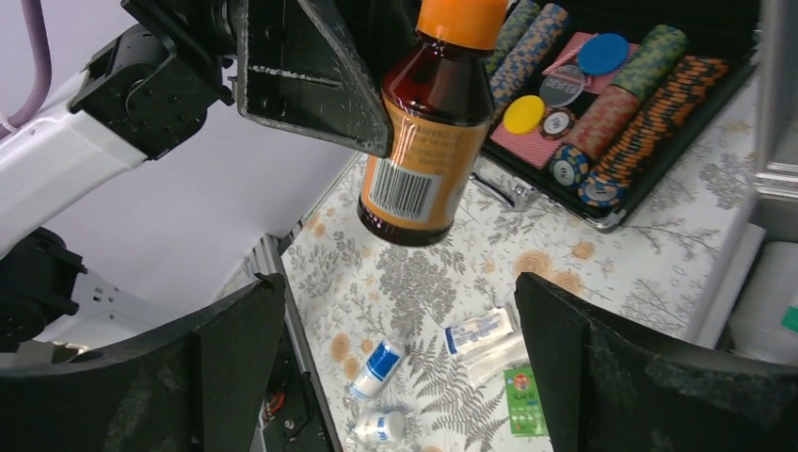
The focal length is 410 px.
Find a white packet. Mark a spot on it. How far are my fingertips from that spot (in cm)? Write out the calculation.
Where the fingertips would meet: pixel (400, 280), depth ≈ 14.9 cm
White packet: pixel (486, 329), depth ≈ 43.3 cm
Forward = object depth − fingertip depth = 43.3 − 14.9 = 28.4 cm
Right of the fingertips ≈ 8.9 cm
Down from the fingertips ≈ 8.6 cm
Straight-line distance = √(forward² + right² + down²) = √(28.4² + 8.9² + 8.6²) = 31.0 cm
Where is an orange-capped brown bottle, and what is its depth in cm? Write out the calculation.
Pixel: (436, 87)
Edge pixels: (386, 109), (487, 129)
Size in the image = √((487 − 386)² + (129 − 109)²) = 103 px
True size ≈ 3.8 cm
Distance = focal length × true size / size in the image = 410 × 3.8 / 103 = 15.1 cm
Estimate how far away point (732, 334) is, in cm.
28.1
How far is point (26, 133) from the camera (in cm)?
26.7
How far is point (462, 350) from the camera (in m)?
0.449
